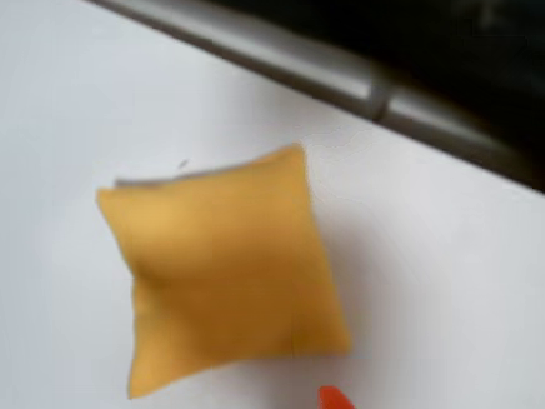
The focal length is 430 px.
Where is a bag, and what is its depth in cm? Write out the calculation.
Pixel: (224, 268)
Opposite edges: (134, 289), (323, 247)
Apparent size = sqrt((323 - 134)^2 + (289 - 247)^2) = 194 px
Physical size ≈ 8.1 cm
Distance from the camera = focal length * physical size / apparent size = 430 * 8.1 / 194 = 18.0 cm
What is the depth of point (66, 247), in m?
0.185
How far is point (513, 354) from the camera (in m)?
0.184
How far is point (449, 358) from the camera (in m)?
0.183
